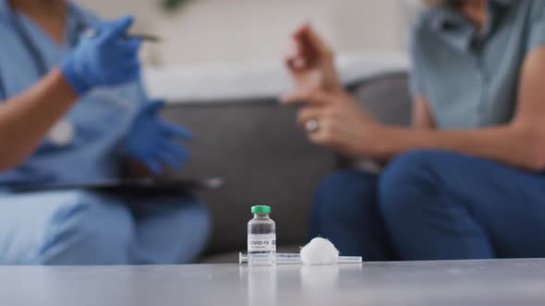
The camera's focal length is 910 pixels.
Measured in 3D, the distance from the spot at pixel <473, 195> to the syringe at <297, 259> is 32.2 cm.
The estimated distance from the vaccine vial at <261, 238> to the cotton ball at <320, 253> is 5.5 cm.
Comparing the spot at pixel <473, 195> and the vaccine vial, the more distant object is the spot at pixel <473, 195>.
